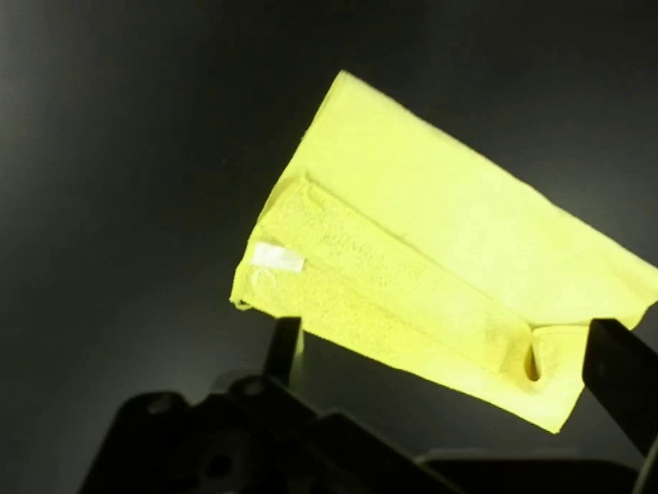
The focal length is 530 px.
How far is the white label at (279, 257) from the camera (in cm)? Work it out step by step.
True size ≈ 3.8 cm
Opposite edges: (253, 252), (303, 262)
Size in the image = √((303 − 253)² + (262 − 252)²) = 51 px
Distance = focal length × true size / size in the image = 530 × 3.8 / 51 = 39.5 cm
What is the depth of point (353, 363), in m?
0.432
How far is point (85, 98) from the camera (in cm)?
35.3
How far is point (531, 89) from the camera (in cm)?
38.7
